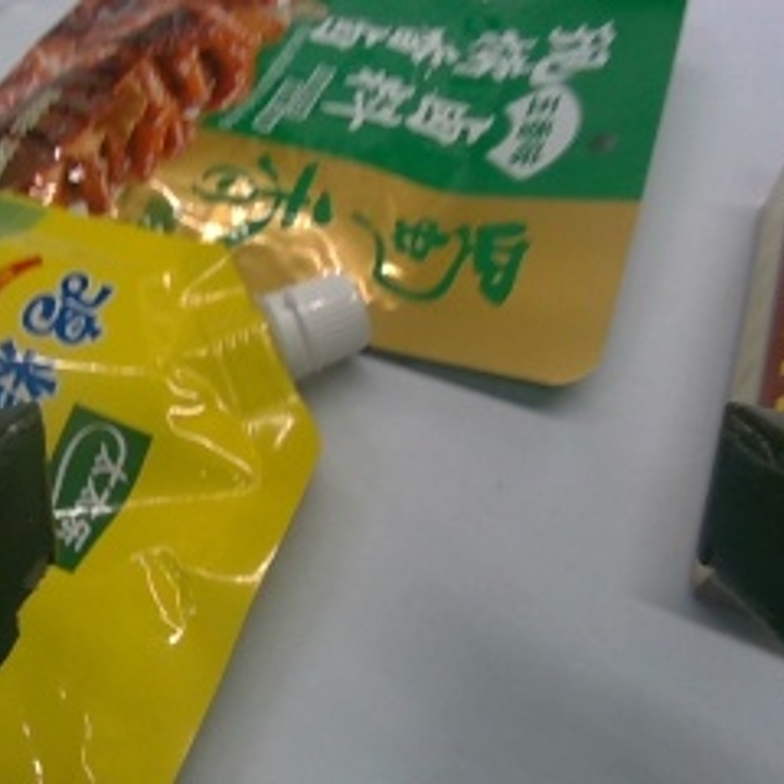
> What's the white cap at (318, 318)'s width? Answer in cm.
~2.2 cm
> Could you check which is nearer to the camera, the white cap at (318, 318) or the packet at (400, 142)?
The white cap
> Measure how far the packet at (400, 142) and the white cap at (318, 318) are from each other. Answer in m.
~0.083 m
